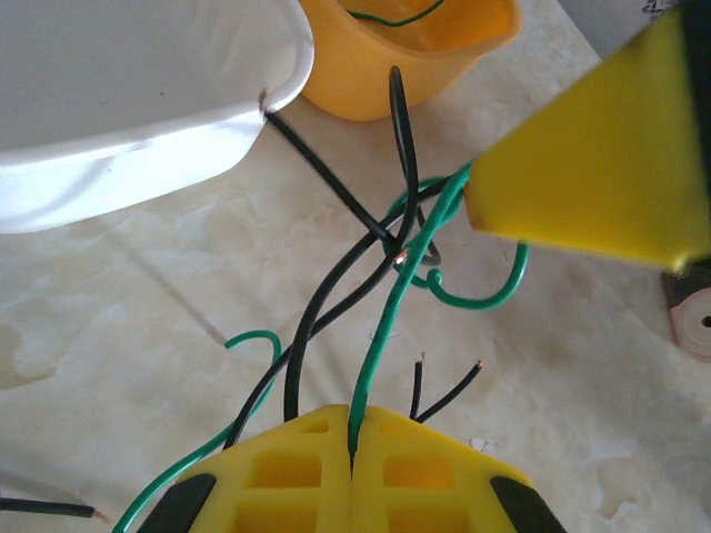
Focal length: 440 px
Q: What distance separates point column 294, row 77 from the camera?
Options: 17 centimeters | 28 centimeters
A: 17 centimeters
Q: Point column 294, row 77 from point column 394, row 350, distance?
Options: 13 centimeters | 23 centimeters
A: 13 centimeters
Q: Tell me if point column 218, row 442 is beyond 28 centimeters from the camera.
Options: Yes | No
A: No
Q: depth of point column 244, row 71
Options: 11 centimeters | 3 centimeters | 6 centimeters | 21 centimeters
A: 21 centimeters
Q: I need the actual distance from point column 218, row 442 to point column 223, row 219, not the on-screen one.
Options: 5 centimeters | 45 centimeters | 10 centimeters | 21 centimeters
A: 10 centimeters
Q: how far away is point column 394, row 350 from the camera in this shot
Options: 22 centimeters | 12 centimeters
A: 22 centimeters
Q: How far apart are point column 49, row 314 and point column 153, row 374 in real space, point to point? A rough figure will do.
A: 4 centimeters.
